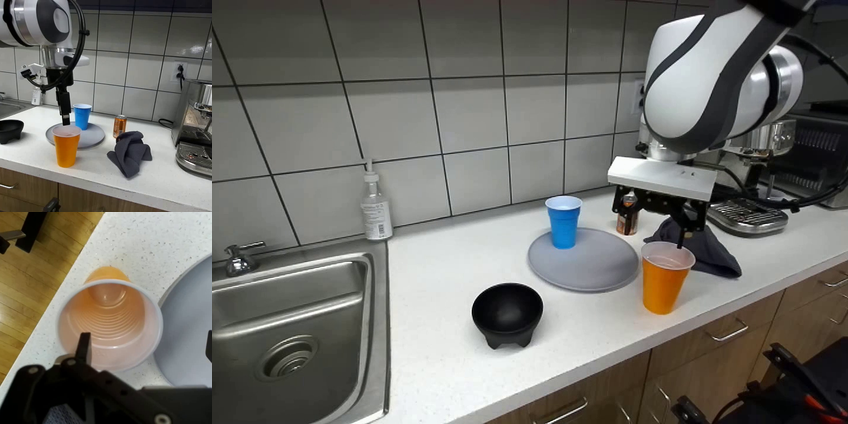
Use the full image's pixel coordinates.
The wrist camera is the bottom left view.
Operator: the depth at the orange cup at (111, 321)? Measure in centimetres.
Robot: I'd estimate 27.0 cm.
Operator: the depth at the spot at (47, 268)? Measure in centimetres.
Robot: I'd estimate 115.8 cm.
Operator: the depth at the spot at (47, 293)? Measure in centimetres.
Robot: I'd estimate 122.4 cm.
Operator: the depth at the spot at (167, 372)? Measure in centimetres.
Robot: I'd estimate 34.3 cm.
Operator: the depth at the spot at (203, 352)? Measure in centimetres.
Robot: I'd estimate 33.4 cm.
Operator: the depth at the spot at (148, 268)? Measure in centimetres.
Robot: I'd estimate 28.0 cm.
